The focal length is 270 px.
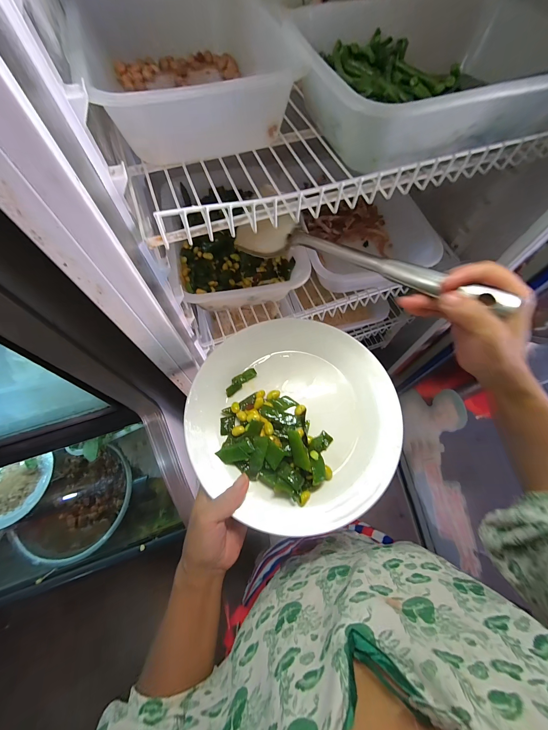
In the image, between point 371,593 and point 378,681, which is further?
point 371,593

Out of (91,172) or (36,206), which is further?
(91,172)

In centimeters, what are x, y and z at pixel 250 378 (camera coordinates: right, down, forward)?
(-2.9, 1.7, 34.4)

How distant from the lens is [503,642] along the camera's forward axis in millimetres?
188

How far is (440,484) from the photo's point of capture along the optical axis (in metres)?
0.782

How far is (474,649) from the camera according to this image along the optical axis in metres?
0.180

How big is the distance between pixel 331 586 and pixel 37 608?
1685 mm

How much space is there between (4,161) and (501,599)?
1.431 ft

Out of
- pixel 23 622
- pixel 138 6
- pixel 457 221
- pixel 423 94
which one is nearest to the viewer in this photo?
pixel 423 94

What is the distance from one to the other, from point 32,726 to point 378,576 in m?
1.894

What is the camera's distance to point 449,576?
0.833 feet

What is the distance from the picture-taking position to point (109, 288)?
0.206m

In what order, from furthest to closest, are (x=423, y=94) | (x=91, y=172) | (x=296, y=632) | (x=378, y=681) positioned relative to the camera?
1. (x=423, y=94)
2. (x=296, y=632)
3. (x=91, y=172)
4. (x=378, y=681)

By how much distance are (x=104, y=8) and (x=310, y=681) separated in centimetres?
70.6

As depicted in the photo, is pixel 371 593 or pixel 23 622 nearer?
pixel 371 593

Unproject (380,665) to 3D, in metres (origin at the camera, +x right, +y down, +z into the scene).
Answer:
(0.073, 0.205, 0.185)

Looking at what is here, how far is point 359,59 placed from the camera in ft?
0.957

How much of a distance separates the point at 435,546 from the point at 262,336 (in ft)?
3.069

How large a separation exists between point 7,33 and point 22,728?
6.864 feet

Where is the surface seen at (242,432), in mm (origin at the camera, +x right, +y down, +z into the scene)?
(-36, 77, 309)

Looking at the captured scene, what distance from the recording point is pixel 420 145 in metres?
0.264

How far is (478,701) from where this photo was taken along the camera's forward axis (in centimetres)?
15.2

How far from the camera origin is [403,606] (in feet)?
0.737
